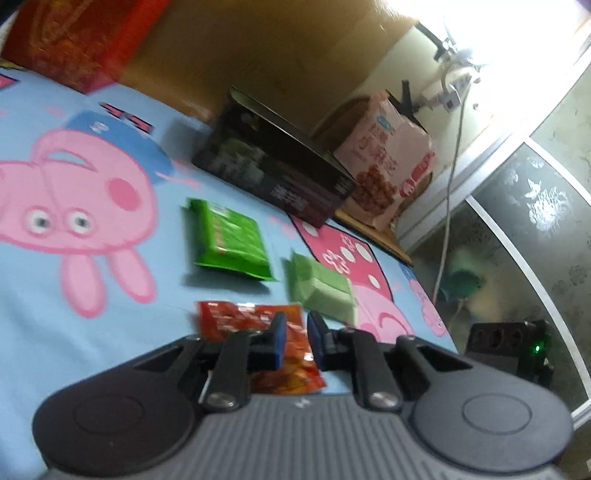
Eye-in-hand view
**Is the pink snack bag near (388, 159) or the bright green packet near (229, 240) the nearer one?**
the bright green packet

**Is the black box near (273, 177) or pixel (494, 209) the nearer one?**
the black box near (273, 177)

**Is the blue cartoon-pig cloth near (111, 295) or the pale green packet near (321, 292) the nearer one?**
the blue cartoon-pig cloth

